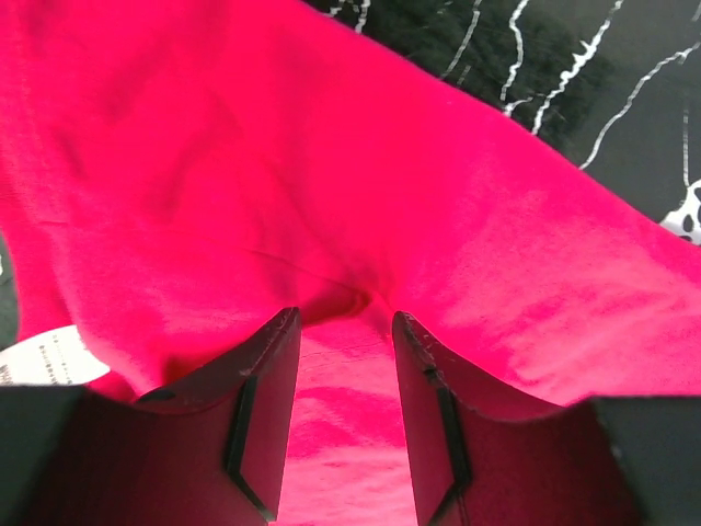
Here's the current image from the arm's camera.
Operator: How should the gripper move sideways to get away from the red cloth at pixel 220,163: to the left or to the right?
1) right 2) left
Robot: 1) right
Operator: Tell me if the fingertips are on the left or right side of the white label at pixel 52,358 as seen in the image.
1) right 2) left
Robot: 1) right
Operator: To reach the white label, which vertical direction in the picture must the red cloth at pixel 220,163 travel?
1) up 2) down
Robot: 2) down
